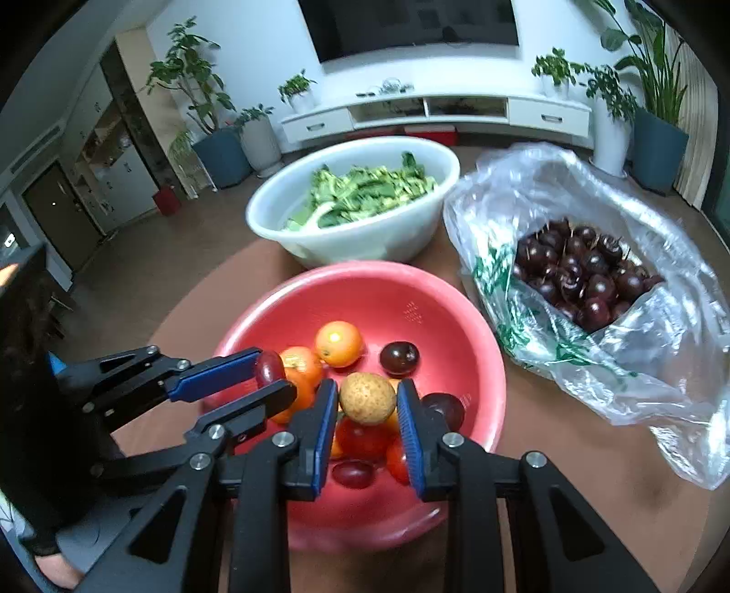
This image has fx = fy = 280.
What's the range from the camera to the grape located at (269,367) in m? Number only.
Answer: 0.136
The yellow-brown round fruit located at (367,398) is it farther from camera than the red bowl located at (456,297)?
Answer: No.
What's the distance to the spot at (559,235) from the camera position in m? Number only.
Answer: 0.239
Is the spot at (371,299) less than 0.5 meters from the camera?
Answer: Yes.
